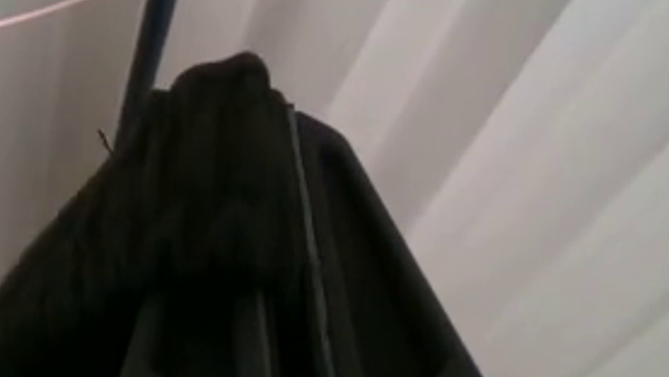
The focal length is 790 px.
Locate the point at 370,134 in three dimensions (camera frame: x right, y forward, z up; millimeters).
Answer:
(39, 940, 64)

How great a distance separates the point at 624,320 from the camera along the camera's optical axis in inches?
45.83

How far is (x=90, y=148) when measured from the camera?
3.327ft

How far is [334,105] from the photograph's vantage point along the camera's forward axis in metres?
0.89

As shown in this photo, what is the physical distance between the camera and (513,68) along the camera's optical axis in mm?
845

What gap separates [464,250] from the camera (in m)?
1.07

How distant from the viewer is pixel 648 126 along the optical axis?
0.90 metres

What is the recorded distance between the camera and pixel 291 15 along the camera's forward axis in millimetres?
834

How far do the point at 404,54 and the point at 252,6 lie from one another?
0.17 m

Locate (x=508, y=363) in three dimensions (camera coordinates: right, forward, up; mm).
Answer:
(261, 1276, -268)

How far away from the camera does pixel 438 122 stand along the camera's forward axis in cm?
91.6

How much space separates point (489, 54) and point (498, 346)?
1.832 ft

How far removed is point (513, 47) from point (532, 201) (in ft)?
0.78

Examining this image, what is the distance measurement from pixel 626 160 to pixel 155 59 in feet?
1.98

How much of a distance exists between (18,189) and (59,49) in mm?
283

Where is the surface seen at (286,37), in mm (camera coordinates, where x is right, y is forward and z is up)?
(-54, 854, 164)

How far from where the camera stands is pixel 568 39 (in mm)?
813
